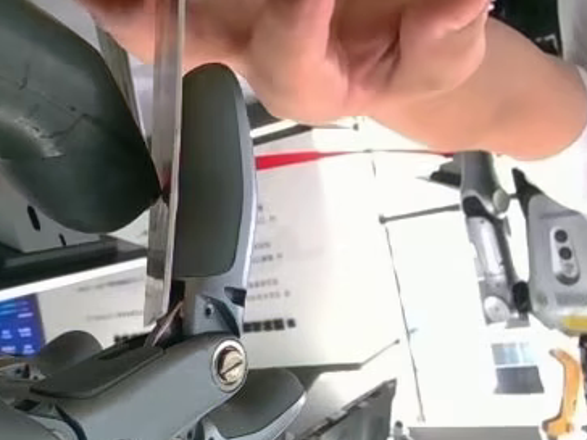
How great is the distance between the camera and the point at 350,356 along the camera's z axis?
15.646 ft

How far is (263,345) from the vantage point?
499.4 centimetres

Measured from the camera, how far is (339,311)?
4.76 meters

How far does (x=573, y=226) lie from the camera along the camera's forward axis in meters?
1.69

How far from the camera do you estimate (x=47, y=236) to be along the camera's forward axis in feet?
3.98

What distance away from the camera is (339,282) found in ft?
15.61
